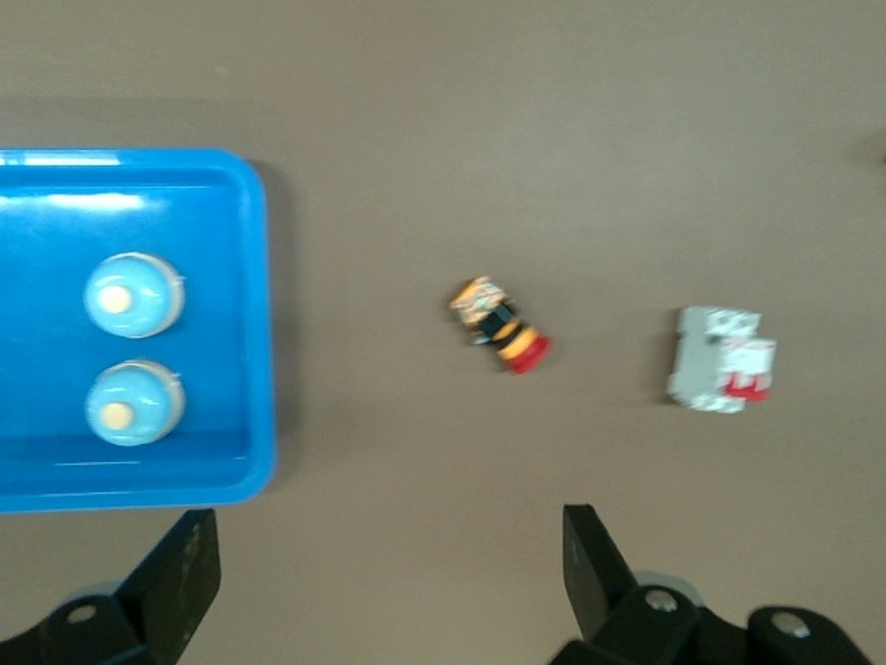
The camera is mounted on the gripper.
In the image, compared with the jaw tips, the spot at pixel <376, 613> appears lower.
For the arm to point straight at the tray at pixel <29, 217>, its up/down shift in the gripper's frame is 9.2 centimeters up.
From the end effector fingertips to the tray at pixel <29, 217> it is 41.4 centimeters.
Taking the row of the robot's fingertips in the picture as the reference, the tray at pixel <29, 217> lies above it.
